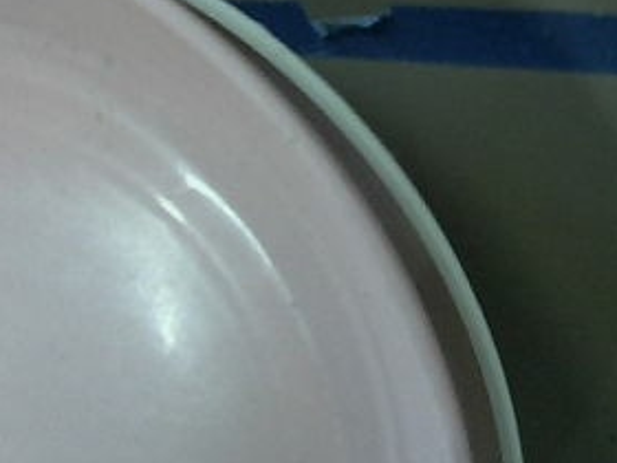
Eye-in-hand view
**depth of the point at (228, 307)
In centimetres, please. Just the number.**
17.6

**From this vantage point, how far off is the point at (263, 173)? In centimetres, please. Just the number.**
16.3

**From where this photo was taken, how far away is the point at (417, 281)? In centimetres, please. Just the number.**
15.5

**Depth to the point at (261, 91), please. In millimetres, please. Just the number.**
147

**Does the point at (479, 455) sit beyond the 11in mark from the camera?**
No.

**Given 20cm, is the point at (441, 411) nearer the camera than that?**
Yes.

